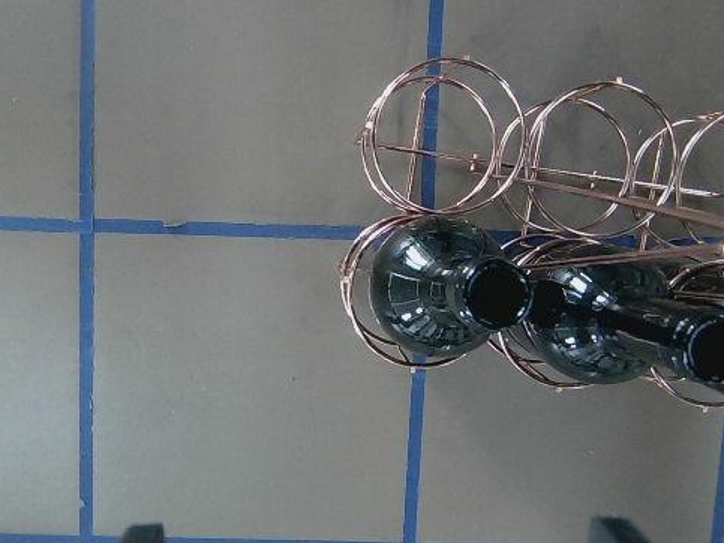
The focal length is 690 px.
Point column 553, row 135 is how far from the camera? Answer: 0.502 m.
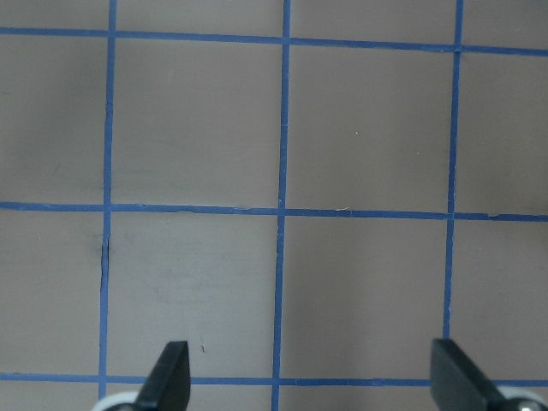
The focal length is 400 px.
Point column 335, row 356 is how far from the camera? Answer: 0.559 m.
